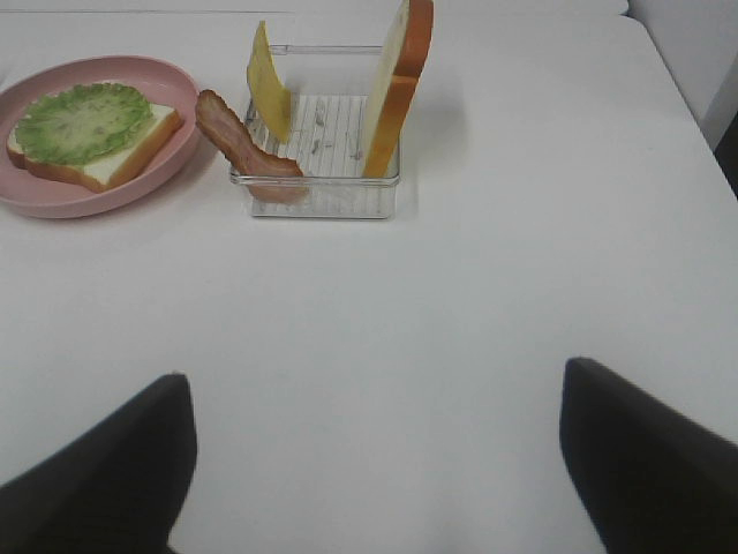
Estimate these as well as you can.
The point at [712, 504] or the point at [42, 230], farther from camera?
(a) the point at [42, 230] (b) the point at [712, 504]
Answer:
(a)
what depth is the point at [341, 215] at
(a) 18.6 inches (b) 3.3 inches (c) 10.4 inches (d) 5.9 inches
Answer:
(a)
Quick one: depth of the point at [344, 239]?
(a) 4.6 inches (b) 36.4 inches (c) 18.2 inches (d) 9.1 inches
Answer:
(c)
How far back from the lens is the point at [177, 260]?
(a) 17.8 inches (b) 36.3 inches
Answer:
(a)
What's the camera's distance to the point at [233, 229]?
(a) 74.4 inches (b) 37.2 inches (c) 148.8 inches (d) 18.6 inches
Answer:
(d)
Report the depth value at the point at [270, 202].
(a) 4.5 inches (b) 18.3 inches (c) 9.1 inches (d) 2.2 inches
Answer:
(b)
